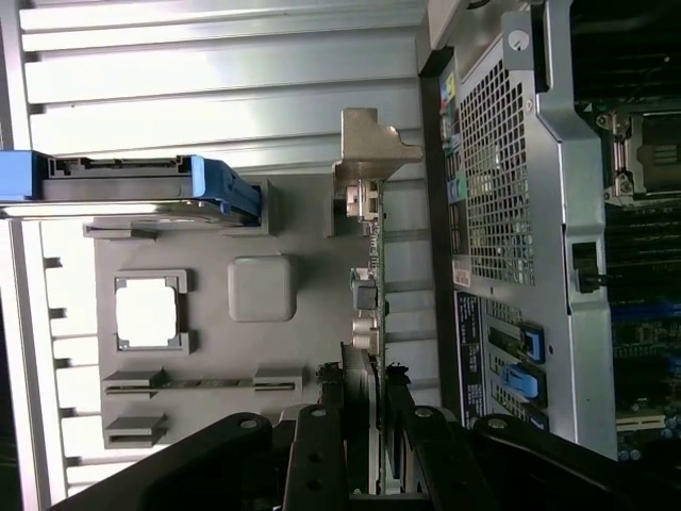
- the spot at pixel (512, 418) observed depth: 105 millimeters
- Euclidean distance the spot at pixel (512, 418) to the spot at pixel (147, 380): 268 millimeters
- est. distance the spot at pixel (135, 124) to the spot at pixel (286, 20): 142 millimeters
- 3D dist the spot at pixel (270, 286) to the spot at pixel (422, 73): 212 millimeters
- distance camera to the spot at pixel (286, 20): 321 millimeters
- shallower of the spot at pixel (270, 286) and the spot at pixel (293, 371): the spot at pixel (270, 286)
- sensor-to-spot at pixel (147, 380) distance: 298 millimeters
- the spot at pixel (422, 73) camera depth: 305 millimeters
